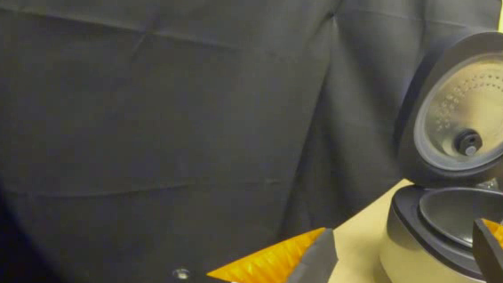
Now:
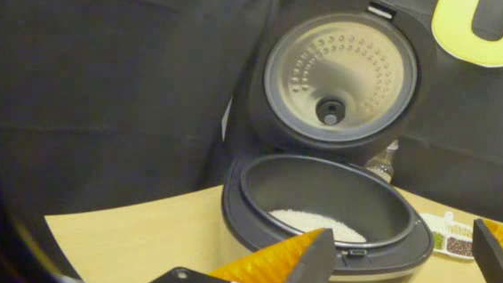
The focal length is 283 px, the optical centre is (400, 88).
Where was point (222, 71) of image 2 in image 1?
[296, 109]
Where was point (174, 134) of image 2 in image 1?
[256, 180]
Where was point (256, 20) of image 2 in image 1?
[321, 52]
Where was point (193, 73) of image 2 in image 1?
[268, 114]
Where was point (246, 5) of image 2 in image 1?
[310, 38]
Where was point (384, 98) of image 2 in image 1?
out of view
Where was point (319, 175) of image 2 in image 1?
[465, 205]
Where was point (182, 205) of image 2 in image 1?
hidden
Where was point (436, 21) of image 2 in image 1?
hidden
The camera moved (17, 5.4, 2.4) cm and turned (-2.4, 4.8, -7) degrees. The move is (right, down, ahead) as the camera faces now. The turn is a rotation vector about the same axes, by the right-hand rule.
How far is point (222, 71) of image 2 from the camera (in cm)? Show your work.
In image 1: (296, 109)
Lens distortion: too large to triangulate
Estimated depth ≈ 75.4 cm
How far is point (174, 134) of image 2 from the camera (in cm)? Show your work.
In image 1: (256, 180)
Lens distortion: too large to triangulate
Estimated depth ≈ 61.7 cm
